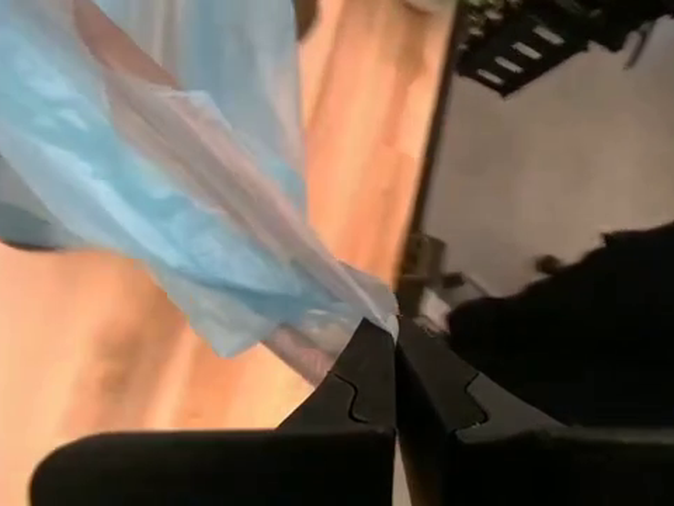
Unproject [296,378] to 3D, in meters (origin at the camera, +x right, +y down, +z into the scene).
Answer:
(-0.039, 0.125, 0.453)

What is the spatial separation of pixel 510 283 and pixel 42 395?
1.310 m

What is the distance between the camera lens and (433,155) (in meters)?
0.547

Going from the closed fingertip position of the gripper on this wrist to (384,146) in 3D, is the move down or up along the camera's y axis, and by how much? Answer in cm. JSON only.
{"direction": "up", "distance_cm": 14.2}

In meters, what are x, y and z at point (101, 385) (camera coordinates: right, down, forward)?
(-0.200, 0.113, 0.391)

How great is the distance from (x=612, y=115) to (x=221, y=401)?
1849mm

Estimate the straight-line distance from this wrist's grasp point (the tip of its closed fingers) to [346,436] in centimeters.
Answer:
7.6

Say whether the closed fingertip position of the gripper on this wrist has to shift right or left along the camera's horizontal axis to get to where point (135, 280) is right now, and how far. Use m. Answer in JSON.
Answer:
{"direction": "left", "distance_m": 0.193}

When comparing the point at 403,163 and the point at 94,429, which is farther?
the point at 403,163

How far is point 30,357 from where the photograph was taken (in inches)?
14.76

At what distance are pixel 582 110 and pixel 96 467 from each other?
1.924m

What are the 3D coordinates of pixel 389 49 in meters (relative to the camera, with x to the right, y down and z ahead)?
(0.064, -0.243, 0.544)

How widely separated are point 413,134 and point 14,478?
503mm

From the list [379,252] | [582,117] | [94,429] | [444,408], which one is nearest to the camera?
[444,408]

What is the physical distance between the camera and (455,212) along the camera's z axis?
137.4 cm

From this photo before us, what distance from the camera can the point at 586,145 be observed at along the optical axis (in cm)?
162.3

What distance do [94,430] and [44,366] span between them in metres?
0.068

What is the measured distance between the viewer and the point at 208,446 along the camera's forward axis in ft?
0.113

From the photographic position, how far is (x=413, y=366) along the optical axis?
3.04 inches

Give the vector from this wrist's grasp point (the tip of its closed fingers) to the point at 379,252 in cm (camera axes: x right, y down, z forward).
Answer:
(3.4, -2.1, 39.4)

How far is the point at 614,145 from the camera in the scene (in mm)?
1677

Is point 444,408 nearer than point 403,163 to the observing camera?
Yes

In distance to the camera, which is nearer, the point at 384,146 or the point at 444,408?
the point at 444,408

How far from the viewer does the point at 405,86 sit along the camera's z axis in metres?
0.545

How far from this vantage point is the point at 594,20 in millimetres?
630

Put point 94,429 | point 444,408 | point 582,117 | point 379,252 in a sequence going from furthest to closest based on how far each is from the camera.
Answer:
point 582,117
point 379,252
point 94,429
point 444,408

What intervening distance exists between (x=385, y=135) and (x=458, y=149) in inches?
37.58
